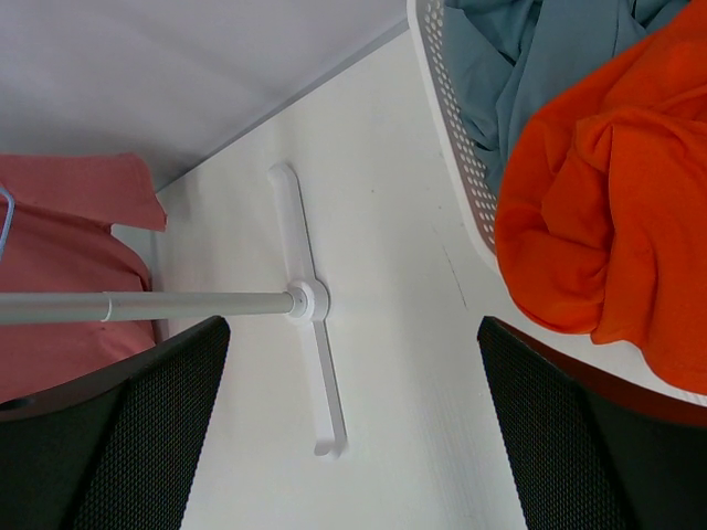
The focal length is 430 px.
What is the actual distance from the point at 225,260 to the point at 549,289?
0.48 m

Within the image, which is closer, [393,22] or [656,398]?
[656,398]

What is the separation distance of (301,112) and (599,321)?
45.9 centimetres

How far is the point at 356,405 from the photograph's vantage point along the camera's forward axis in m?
0.50

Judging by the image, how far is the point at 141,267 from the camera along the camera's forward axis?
684mm

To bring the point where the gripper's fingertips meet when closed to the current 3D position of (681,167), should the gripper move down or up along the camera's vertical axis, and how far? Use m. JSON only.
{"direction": "up", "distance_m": 0.073}

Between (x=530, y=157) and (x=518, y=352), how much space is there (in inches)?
10.06

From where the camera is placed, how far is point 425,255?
0.47 metres

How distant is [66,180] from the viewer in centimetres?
53.0

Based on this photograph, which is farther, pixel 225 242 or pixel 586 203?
pixel 225 242

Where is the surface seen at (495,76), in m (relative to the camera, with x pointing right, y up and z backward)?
(0.116, 0.163, -0.364)

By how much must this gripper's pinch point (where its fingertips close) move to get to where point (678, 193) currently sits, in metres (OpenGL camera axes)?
(0.182, 0.059, -0.092)

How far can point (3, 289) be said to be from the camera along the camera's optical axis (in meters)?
0.53

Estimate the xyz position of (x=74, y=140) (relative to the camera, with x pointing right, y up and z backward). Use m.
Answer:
(-0.395, 0.178, -0.594)

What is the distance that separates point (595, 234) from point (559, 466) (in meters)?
0.23

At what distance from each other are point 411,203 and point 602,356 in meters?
0.24

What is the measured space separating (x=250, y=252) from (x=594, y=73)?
461mm

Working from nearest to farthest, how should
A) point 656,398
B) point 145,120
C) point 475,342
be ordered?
point 656,398, point 475,342, point 145,120

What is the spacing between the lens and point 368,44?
1.782 feet

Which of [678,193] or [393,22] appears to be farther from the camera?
[393,22]

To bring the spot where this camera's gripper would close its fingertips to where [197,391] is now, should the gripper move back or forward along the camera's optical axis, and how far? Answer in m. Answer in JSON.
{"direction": "back", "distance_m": 0.029}

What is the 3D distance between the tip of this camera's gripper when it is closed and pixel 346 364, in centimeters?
37.8

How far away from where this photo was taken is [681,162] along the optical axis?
9.35 inches

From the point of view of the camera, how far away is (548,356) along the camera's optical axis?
103mm

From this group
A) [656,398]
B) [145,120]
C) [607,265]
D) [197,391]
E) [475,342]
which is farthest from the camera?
[145,120]

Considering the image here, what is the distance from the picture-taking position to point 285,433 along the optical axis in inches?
21.77

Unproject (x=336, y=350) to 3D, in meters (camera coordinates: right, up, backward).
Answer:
(-0.027, -0.099, -0.523)
